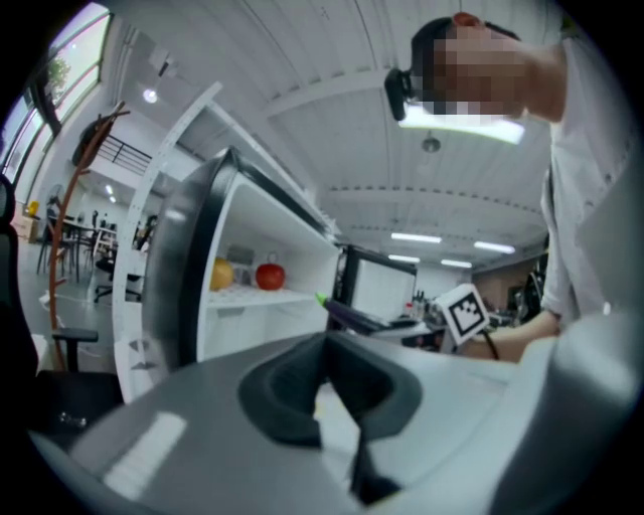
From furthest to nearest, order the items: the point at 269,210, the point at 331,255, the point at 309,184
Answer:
the point at 309,184
the point at 331,255
the point at 269,210

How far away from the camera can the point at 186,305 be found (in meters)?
0.110

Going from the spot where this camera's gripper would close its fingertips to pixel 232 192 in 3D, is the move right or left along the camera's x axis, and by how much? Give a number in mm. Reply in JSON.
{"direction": "left", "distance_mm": 107}

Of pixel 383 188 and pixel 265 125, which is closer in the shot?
pixel 265 125

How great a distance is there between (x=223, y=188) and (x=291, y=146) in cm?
224.4

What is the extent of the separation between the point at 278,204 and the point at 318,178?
272.7cm

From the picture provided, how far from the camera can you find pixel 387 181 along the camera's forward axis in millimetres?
2347

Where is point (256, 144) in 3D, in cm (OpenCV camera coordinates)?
(-43.3, -72.7, 79.9)

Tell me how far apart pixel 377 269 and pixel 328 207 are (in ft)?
10.647

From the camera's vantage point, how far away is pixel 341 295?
45.4 centimetres

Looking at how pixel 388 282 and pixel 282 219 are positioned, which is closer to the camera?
pixel 282 219

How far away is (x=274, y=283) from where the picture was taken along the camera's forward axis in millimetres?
375

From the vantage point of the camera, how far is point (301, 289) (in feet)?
1.609

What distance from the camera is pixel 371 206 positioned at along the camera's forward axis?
324.2cm

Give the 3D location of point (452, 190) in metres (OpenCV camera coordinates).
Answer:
(2.226, -1.145, 2.024)

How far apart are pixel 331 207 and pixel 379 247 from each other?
2921mm

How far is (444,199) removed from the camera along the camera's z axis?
2193 millimetres

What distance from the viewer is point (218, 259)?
23.6 centimetres

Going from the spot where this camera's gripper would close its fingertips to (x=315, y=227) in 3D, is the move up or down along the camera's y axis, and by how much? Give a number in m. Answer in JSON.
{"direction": "up", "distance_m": 0.116}

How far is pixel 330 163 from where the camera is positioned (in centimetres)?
223.8

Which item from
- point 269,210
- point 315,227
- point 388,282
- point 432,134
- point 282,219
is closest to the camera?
point 269,210

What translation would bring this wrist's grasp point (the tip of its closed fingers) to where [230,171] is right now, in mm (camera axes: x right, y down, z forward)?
(-107, -145, 25)

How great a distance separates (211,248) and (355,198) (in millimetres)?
3080

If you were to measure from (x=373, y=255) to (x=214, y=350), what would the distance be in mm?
559

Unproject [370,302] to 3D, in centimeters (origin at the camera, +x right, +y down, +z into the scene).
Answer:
(16.6, 15.9, 50.3)

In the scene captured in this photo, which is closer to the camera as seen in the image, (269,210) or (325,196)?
(269,210)

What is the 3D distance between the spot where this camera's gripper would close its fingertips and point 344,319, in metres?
0.183
